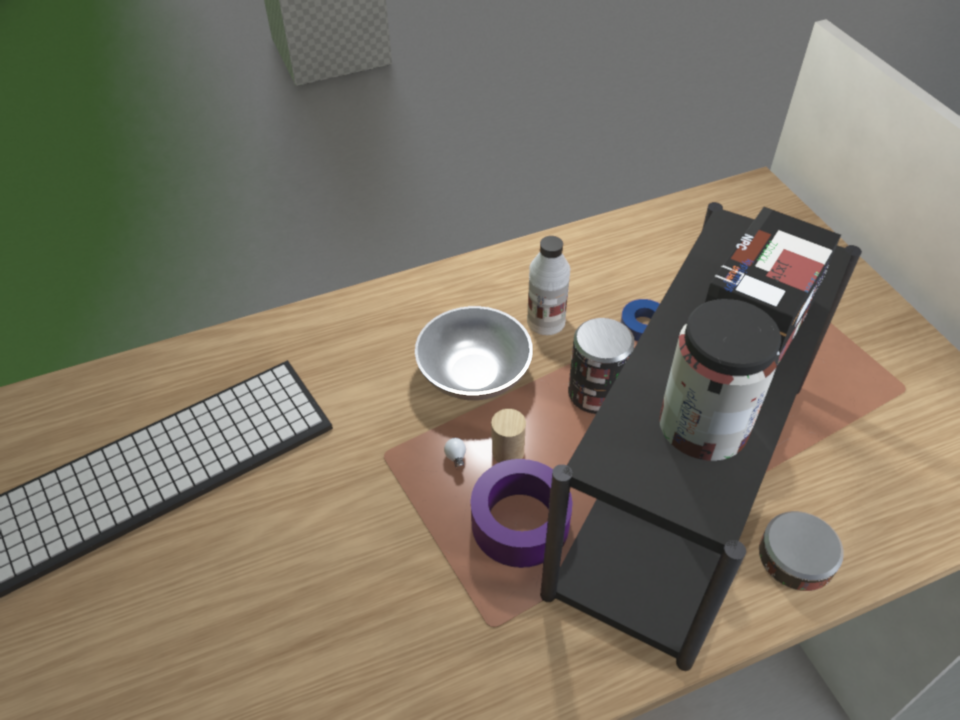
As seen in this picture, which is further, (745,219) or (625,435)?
(745,219)

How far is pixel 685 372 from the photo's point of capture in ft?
2.288

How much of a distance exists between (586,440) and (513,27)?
3.209m

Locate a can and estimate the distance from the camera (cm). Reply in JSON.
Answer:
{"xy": [597, 361], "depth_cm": 102.0}

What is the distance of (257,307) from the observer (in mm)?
2557

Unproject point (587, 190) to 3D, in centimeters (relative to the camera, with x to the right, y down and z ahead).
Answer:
(36.6, -57.6, 290.4)

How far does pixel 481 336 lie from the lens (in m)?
1.173

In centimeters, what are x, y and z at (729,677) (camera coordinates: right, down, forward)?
(53.3, 67.9, 182.5)

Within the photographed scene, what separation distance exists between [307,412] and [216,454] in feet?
0.398

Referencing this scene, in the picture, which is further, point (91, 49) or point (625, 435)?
point (91, 49)

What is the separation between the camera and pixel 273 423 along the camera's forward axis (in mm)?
1078

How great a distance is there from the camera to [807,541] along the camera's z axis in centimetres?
94.3

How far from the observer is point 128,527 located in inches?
38.93

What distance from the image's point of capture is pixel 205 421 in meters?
1.081

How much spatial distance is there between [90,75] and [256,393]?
2.874 metres

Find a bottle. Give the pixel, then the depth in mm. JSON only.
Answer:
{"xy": [548, 288], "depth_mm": 1125}

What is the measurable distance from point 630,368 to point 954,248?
2.000 ft

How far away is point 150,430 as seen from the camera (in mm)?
1072
